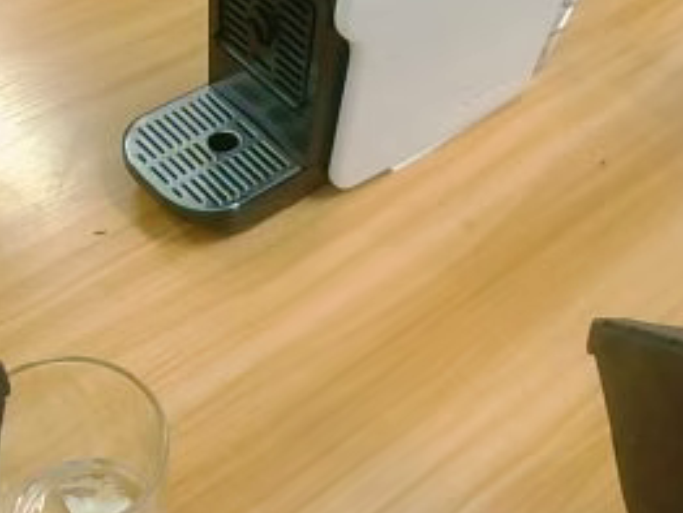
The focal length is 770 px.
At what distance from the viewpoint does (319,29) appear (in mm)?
390

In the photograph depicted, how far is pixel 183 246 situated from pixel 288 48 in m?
0.113

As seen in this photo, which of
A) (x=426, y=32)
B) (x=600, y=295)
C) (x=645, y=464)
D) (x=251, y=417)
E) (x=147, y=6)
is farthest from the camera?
(x=147, y=6)

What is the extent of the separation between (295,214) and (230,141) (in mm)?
53

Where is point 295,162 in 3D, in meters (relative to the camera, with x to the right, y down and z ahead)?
(-0.026, -0.050, 0.445)

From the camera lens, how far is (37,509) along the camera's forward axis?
1.037 ft

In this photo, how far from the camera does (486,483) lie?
362 mm

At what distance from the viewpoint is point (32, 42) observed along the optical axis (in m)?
0.514

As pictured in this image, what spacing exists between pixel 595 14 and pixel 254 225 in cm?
34.1

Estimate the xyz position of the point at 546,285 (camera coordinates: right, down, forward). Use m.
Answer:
(0.115, 0.017, 0.453)

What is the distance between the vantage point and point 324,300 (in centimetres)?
41.9

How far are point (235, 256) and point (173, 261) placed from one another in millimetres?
34

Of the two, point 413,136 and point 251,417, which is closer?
point 251,417

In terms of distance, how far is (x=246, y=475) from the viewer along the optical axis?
1.130ft

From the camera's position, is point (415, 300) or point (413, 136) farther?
point (413, 136)

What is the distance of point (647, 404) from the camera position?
0.105 metres

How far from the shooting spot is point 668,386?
100 millimetres
